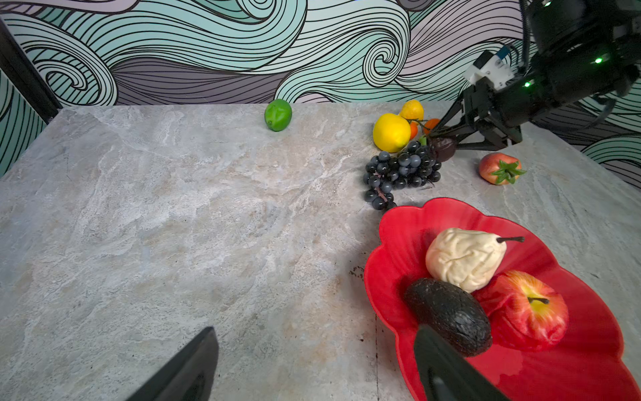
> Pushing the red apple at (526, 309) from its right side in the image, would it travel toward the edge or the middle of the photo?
the middle
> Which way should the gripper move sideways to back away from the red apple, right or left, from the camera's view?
left
